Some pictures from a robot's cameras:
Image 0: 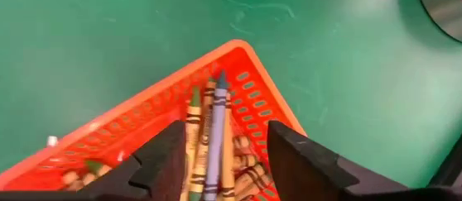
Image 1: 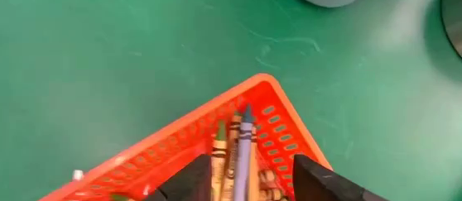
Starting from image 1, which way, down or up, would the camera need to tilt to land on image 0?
down

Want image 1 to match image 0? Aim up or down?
down

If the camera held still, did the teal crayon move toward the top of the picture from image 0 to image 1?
no

